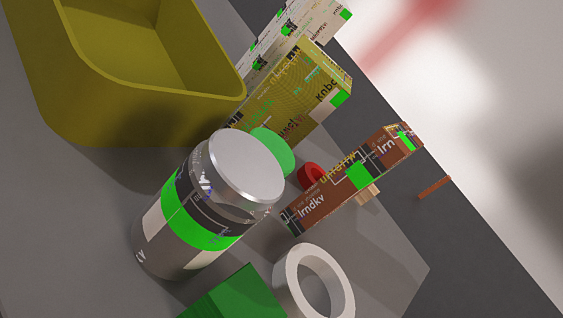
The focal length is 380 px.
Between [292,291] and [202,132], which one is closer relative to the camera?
[292,291]

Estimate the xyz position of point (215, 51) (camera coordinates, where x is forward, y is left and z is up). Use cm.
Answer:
(50.4, 8.8, 14.3)

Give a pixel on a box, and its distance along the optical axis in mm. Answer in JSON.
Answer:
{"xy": [295, 94], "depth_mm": 496}

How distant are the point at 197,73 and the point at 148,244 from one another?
28.3 centimetres

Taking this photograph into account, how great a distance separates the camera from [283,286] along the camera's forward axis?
0.407 metres

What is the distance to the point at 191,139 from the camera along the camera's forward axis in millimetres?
461

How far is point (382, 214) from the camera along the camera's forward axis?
28.05 inches

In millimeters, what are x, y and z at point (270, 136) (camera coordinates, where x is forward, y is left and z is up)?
(412, 12, 25)

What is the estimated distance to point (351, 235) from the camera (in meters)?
0.596

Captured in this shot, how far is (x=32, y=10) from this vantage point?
14.43 inches

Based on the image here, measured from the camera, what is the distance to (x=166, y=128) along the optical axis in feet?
1.362

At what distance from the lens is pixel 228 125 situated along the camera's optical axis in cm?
54.0

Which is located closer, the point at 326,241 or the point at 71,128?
the point at 71,128

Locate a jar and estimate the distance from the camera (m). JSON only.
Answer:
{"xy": [207, 205], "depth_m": 0.277}

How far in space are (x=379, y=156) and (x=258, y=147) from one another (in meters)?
0.164

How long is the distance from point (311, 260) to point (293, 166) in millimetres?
138

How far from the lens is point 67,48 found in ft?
1.062

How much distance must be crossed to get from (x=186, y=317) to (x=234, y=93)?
274 mm

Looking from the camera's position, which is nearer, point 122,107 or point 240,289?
point 240,289
